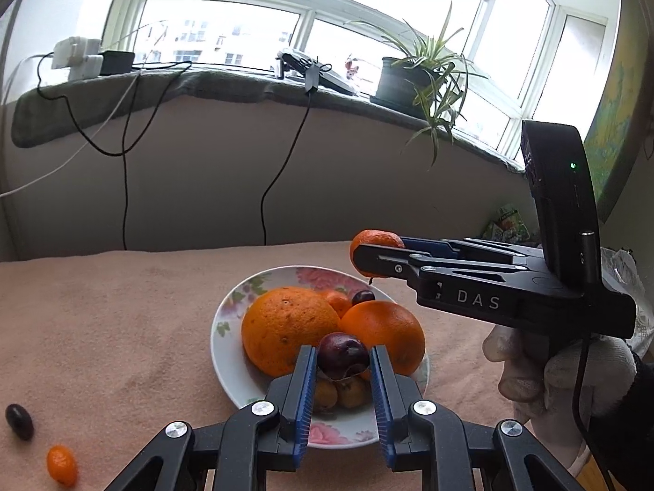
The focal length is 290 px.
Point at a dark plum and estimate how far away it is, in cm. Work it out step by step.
Pixel: (342, 355)
Endpoints: (333, 332), (349, 376)
Apparent size = sqrt((349 - 333)^2 + (376 - 332)^2) = 47 px
Actual size: about 2.1 cm
Distance from the camera = focal length * actual size / apparent size = 290 * 2.1 / 47 = 13.0 cm
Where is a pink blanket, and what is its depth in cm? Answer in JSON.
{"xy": [108, 340], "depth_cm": 17.7}
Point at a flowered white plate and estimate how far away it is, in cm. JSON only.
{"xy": [342, 429], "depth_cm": 17.2}
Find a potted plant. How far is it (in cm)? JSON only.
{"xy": [425, 85], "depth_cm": 41.9}
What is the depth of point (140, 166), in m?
0.306
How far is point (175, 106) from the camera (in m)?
0.284
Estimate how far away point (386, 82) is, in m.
0.487
